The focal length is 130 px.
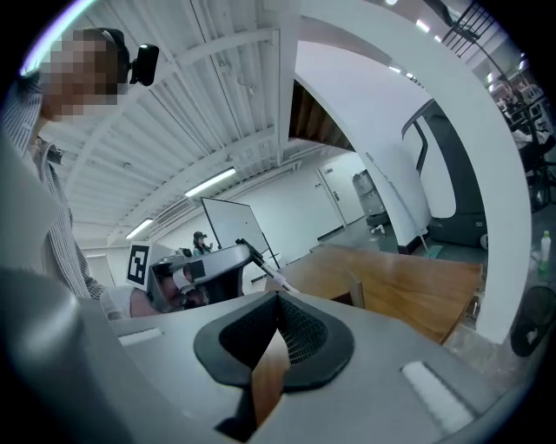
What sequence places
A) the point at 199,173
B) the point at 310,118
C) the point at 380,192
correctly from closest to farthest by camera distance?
1. the point at 380,192
2. the point at 310,118
3. the point at 199,173

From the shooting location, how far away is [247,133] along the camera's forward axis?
2075mm

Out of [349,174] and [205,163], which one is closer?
[205,163]

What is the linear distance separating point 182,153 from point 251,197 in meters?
2.090

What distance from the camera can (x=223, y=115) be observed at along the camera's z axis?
1.501 meters

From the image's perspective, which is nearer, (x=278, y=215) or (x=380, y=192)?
(x=380, y=192)

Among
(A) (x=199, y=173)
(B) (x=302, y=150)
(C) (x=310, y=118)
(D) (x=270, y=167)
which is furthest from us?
(D) (x=270, y=167)

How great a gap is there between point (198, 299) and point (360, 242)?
2222mm

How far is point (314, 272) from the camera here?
0.679 m

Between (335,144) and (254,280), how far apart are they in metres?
3.742

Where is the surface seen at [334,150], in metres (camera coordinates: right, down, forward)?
(1.767, -2.330, 3.687)

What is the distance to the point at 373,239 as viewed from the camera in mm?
1647

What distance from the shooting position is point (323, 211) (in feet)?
11.751

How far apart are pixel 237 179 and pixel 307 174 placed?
6.528 feet

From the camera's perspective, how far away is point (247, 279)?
3.235 metres

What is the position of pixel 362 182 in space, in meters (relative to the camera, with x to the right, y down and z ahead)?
(1.518, -0.741, 2.080)

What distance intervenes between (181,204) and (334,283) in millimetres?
3530

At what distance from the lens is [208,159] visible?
6.876 ft

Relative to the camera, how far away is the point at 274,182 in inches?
142.06

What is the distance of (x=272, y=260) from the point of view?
3258 mm

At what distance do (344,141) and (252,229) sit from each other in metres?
2.572

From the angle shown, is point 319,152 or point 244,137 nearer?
point 244,137

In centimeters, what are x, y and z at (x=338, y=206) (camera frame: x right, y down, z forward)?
(172.5, -48.2, 357.6)
